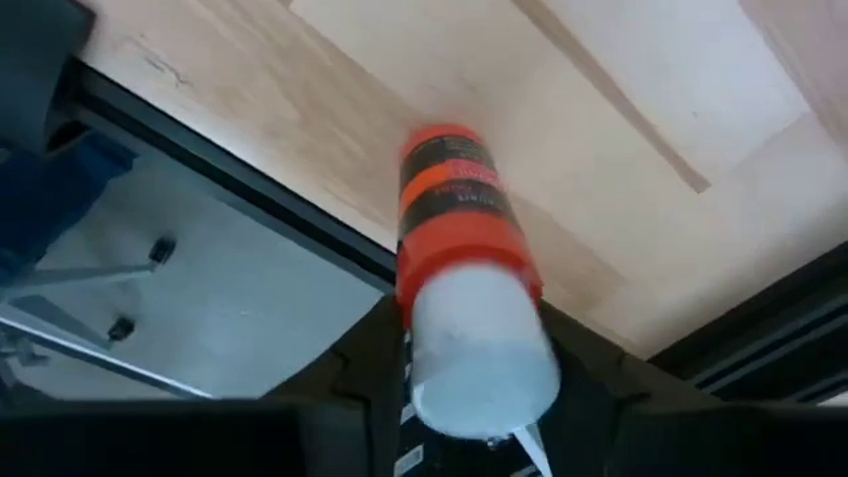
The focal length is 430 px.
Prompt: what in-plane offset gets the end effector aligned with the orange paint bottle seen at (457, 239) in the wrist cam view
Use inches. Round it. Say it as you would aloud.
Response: left zero inches, up one inch

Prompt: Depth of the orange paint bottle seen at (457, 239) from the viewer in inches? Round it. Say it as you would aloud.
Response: three inches

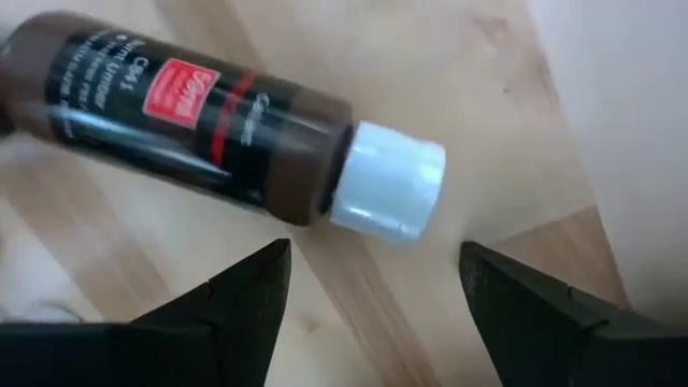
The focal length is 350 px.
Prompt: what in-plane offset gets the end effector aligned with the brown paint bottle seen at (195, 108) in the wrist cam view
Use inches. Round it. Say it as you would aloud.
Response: left two inches, up two inches

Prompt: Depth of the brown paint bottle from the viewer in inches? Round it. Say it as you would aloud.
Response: three inches

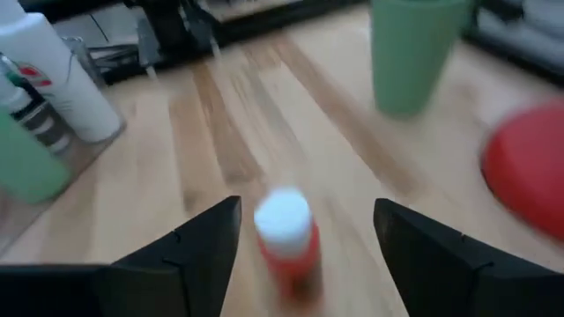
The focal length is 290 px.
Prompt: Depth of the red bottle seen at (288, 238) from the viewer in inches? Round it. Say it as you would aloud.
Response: five inches

